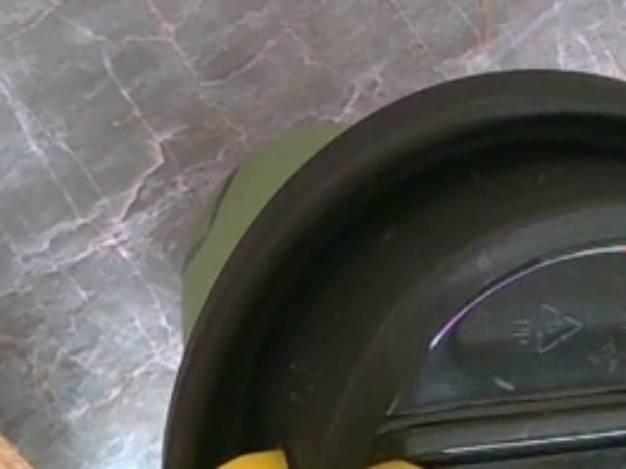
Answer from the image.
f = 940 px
What's the z-distance of the black lid seen at (562, 382) from the camera? (in millimeters) 102 mm.
I'm trying to figure out how much farther back point (46, 448) is than point (405, 432). Any idea? (in millimeters) 112 mm.
What distance is point (44, 8) from the camera at? (in millimeters) 189 mm.
Checking: how far is point (17, 36) from my camera right now? (in millimeters) 189 mm.
Estimate how far from the lens point (205, 1) is. (in millimeters) 196 mm.
How far does point (58, 348) lie from the point of view of this shot? (in millimeters) 203 mm.
I need to know if point (53, 167) is closer than 400 mm to the camera. Answer yes or no. Yes.
dist point (58, 348) to point (53, 167)? (in millimeters) 39 mm.
